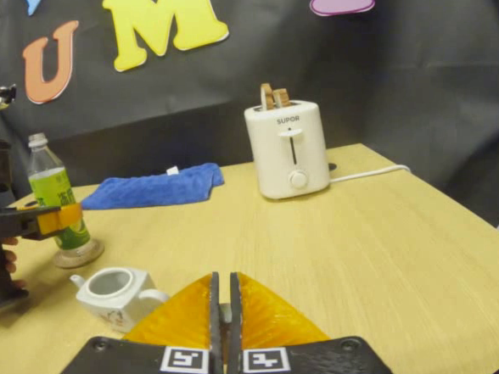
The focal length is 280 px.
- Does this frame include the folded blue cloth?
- yep
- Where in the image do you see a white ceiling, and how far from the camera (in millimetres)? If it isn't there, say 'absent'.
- absent
